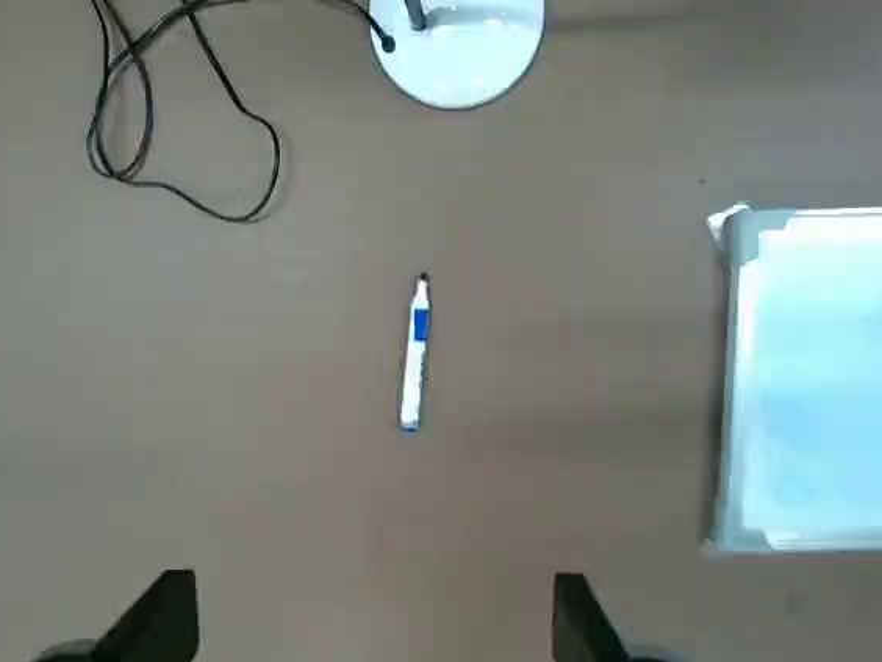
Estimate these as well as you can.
1. How deep is the marker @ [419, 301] relative to the fingertips, in the gripper's pointing direction?
A. 37.4 cm
B. 87.2 cm
C. 24.5 cm
D. 57.1 cm
A.
2. Wrist camera view: which way, up or down, to aim the gripper at the marker?
A. up
B. down
A.
